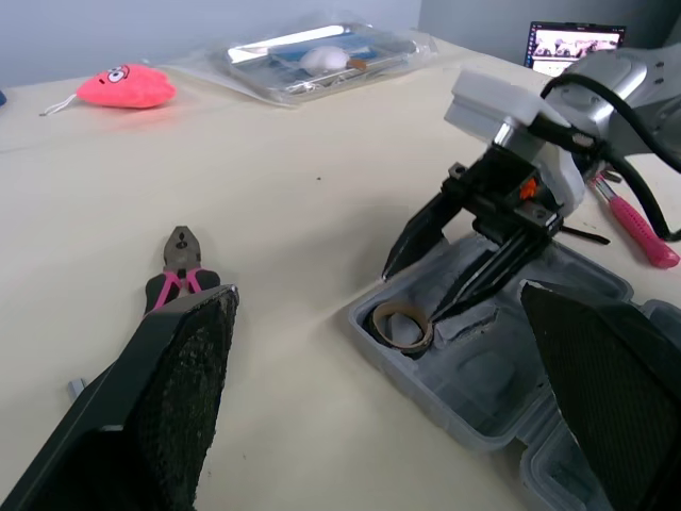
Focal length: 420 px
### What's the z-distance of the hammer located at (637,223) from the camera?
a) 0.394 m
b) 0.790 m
a

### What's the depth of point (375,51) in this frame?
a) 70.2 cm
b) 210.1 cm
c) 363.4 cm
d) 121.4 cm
a

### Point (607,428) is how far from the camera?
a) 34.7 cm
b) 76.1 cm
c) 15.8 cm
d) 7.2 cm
d

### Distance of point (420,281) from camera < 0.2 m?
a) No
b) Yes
a

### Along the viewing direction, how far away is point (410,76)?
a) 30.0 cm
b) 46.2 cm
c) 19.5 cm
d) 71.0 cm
d

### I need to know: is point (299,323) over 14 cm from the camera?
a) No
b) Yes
b

